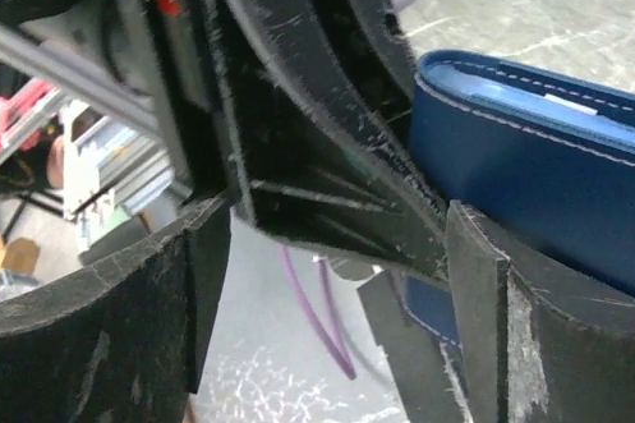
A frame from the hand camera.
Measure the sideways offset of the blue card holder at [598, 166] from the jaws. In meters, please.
Around 0.057 meters right.
